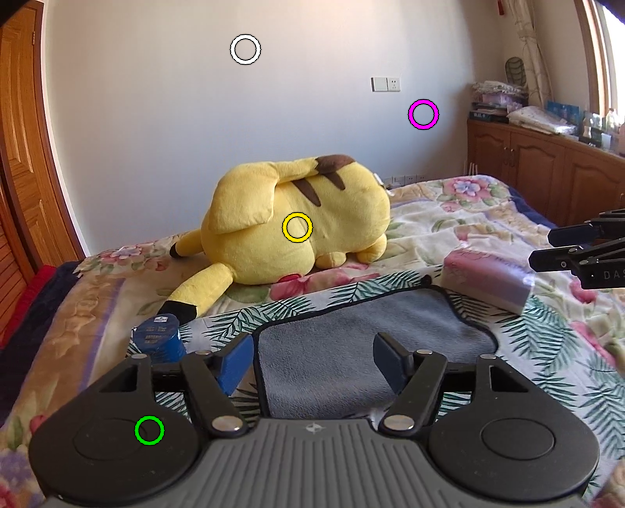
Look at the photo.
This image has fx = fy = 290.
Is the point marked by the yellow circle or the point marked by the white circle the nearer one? point marked by the yellow circle
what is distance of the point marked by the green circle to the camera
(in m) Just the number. 0.052
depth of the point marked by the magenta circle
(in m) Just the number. 1.425
